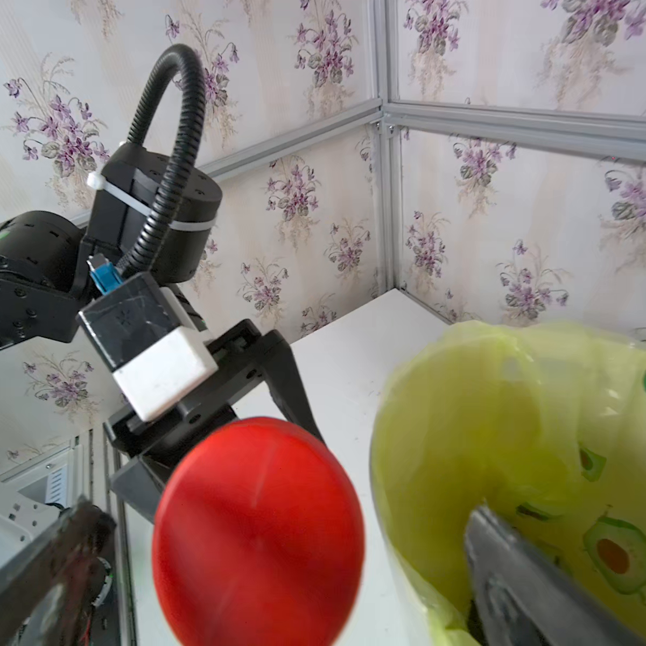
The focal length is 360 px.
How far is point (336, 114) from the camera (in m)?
0.688
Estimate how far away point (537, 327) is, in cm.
32.2
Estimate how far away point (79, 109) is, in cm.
53.3
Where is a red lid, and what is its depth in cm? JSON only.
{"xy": [257, 548], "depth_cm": 10.4}
